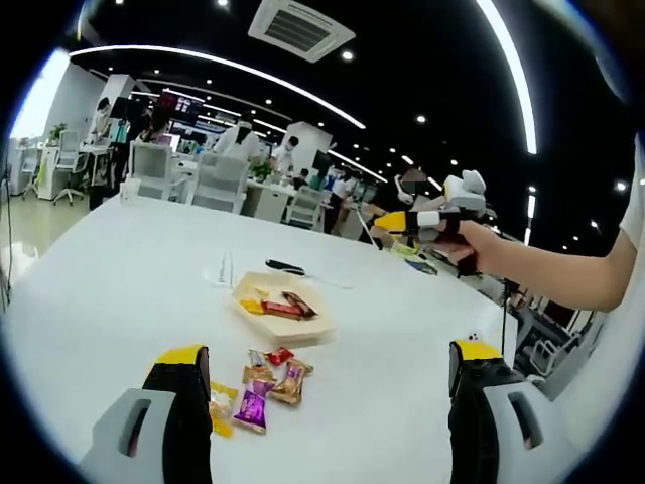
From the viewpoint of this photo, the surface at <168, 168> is 132 cm away.
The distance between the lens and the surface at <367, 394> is 28 cm.
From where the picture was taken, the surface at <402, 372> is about 36 cm away.
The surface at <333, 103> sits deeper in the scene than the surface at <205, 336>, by 302 cm.
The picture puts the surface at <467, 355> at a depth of 8 cm.
